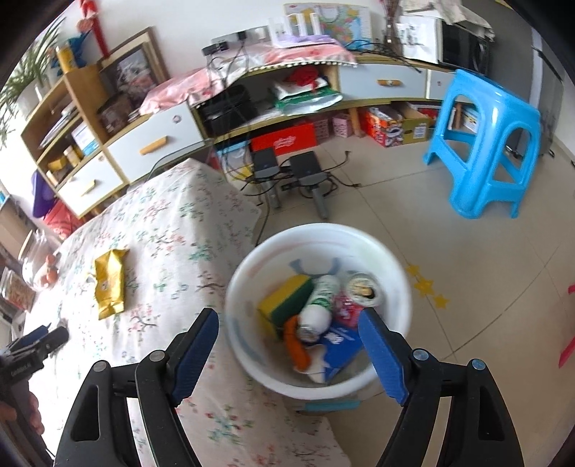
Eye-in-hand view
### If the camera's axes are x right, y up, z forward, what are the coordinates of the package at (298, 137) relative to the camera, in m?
(0.042, 0.502, 0.863)

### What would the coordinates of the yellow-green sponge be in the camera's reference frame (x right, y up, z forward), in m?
(-0.003, -0.063, 0.280)

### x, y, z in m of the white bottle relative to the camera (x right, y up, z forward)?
(0.031, -0.079, 0.251)

